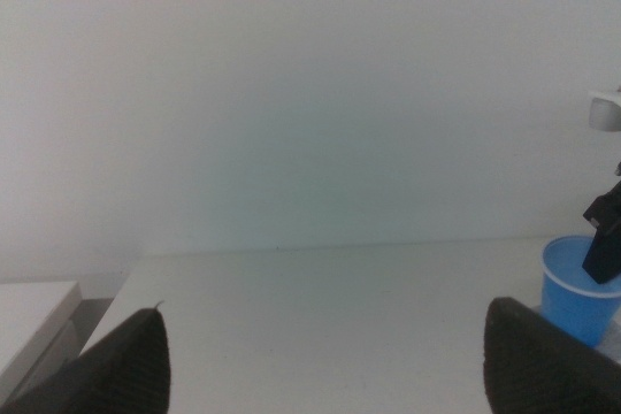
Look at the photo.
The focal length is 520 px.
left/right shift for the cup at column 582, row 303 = right 206 mm
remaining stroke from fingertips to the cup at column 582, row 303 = 245 mm
